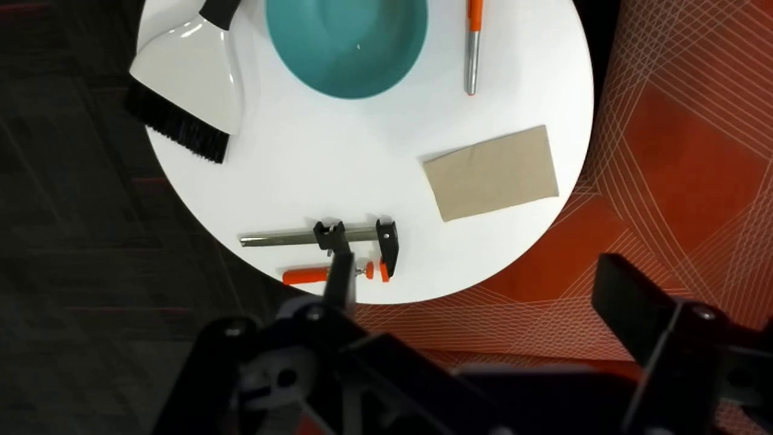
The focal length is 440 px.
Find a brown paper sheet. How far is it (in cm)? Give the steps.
Position in the image: (493, 173)
Edge pixels: (432, 188), (552, 160)
Size in the image = √((552 − 432)² + (188 − 160)²) = 123 px
Real size ≈ 16.6 cm
Distance = focal length × real size / size in the image = 440 × 16.6 / 123 = 59.4 cm
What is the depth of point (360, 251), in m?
0.70
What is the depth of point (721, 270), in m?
0.97
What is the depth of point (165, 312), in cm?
197.8
